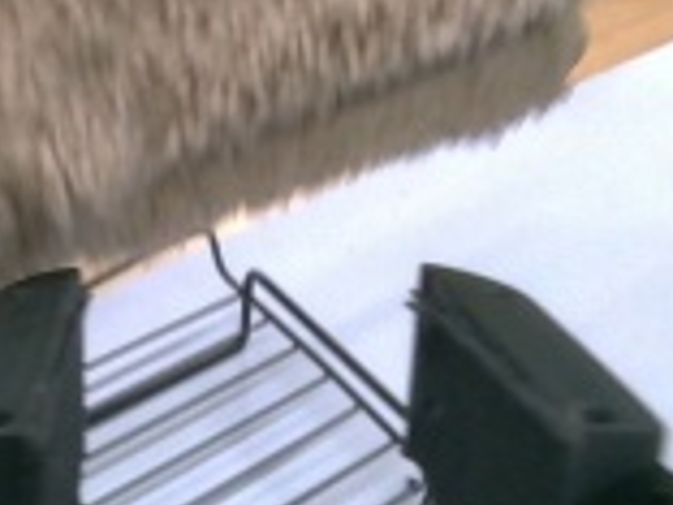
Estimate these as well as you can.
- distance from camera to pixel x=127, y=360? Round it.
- 39 centimeters.
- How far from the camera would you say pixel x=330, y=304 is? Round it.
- 43 centimeters.
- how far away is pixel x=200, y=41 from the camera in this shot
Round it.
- 12 centimeters.
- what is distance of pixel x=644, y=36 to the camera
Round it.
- 67 centimeters.
